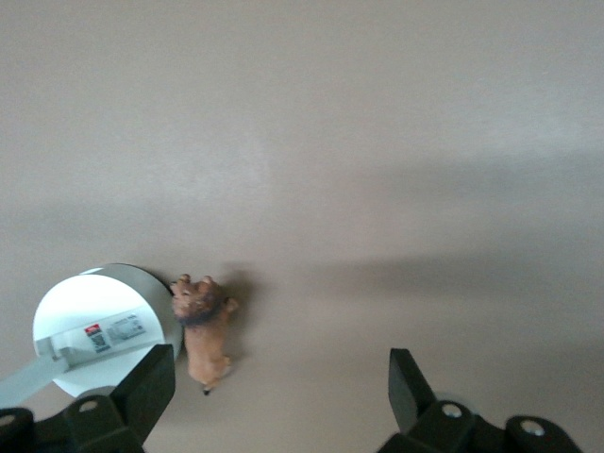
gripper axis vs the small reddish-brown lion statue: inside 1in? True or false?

false

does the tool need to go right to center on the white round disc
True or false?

false

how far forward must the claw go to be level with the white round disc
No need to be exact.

6in

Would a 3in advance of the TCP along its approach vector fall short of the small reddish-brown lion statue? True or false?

true

